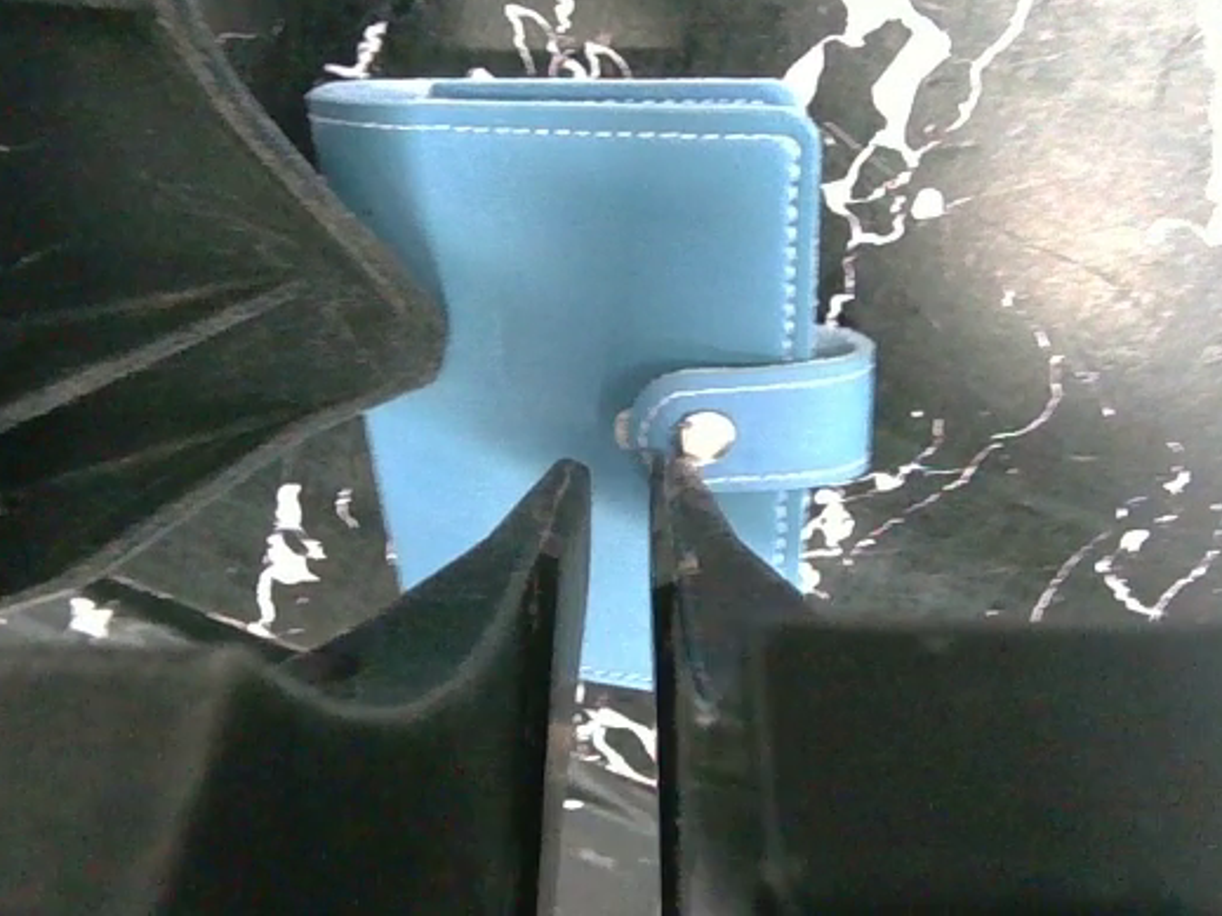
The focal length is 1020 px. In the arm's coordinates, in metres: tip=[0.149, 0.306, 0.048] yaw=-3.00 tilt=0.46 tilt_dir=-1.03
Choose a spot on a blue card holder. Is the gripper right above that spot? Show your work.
Blue card holder: at (594, 208)
Where the gripper would land: (632, 437)
Error right in the picture ≈ -0.006 m
Error up in the picture ≈ 0.036 m
Picture right, in the arm's axes = (cos(yaw), sin(yaw)) = (cos(-3.00), sin(-3.00)) = (-0.990, -0.141)
Picture up, in the arm's axes = (-sin(yaw), cos(yaw)) = (0.141, -0.990)
Move = error right · picture right + error up · picture up = -0.006 · (-0.990, -0.141) + 0.036 · (0.141, -0.990) = (0.011, -0.035) m
Target = tip + move = (0.149, 0.306) + (0.011, -0.035) = (0.160, 0.271) m
Length of the move = √(0.011² + (-0.035)²) = 0.037 m
Lined up (within 0.02 m)? 0.037 ≥ 0.02, so no
